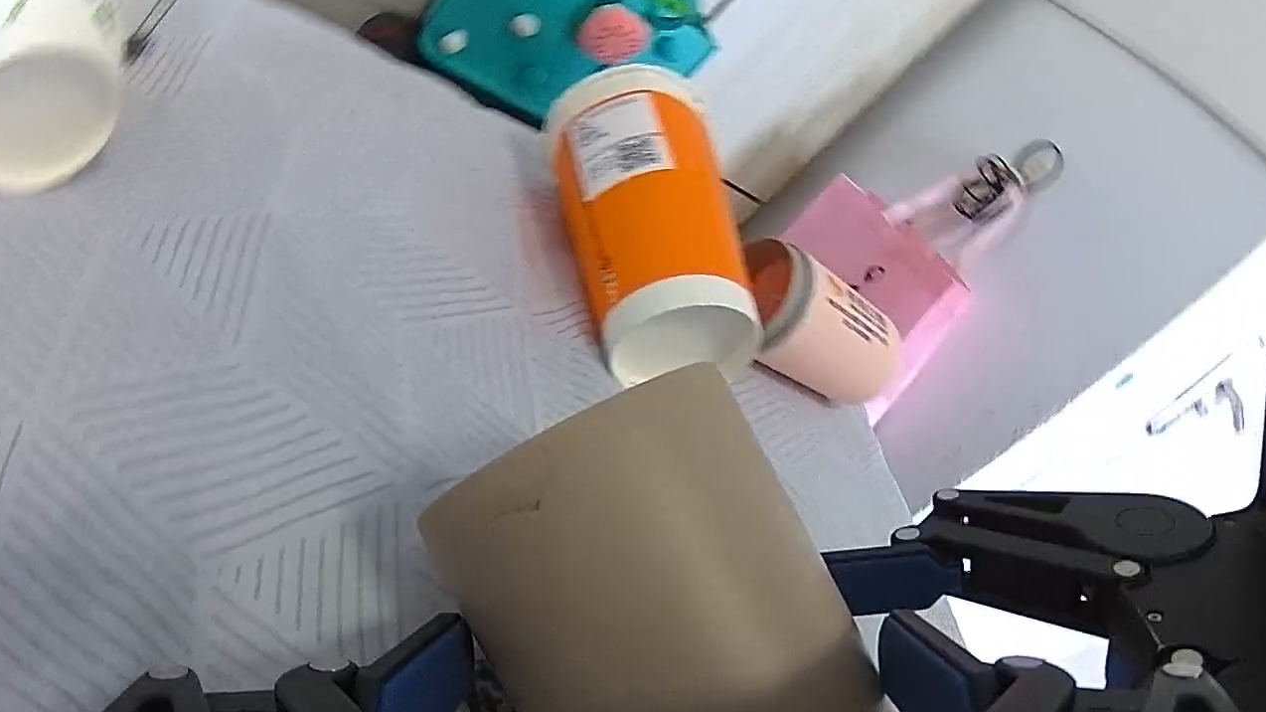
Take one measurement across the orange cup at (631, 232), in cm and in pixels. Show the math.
Actual size ≈ 6.4 cm
Edge pixels: (573, 249), (728, 205)
Size in the image = sqrt((728 - 573)^2 + (249 - 205)^2) = 161 px
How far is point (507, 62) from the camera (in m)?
0.716
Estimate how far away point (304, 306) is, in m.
0.193
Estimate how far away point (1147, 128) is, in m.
0.772
